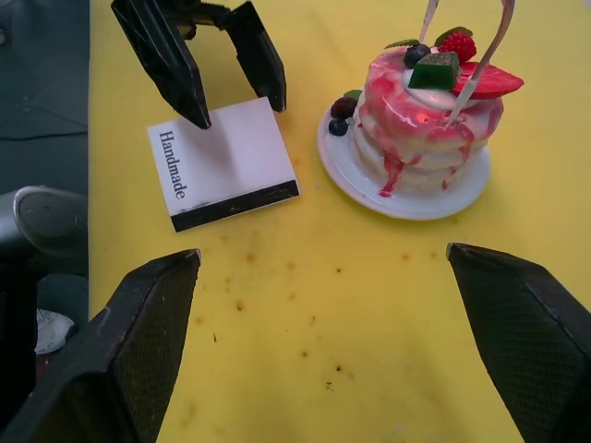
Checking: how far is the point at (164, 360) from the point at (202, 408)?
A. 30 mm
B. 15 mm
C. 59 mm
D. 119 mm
D. 119 mm
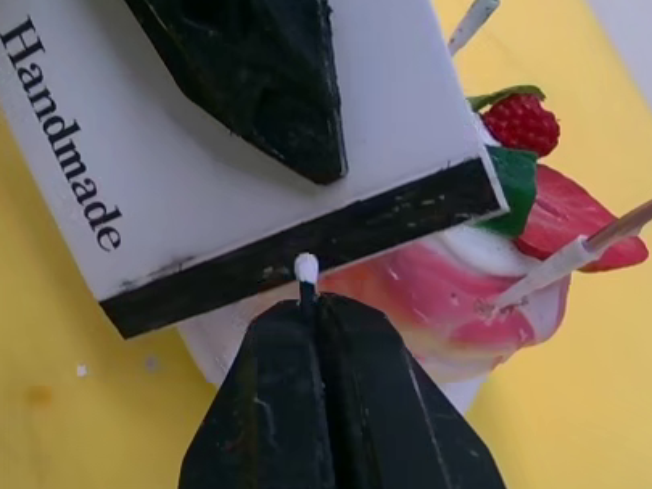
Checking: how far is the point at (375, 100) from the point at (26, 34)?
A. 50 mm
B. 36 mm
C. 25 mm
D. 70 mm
D. 70 mm
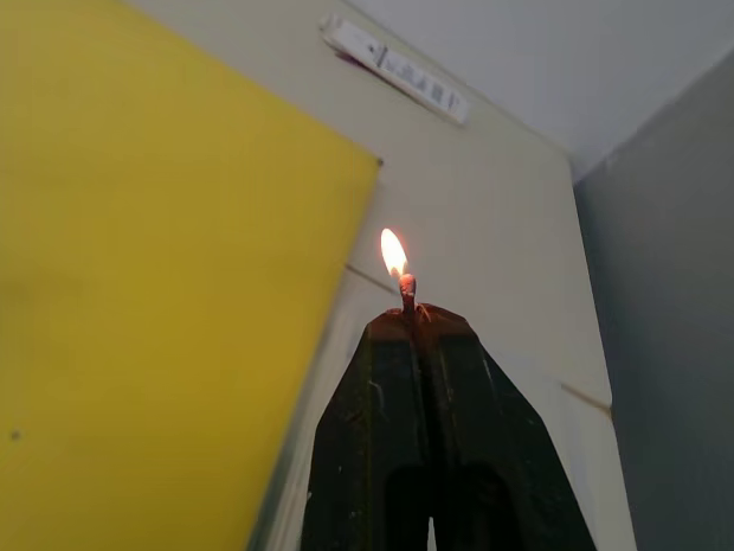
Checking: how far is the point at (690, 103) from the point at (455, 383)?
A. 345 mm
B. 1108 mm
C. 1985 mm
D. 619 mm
D. 619 mm
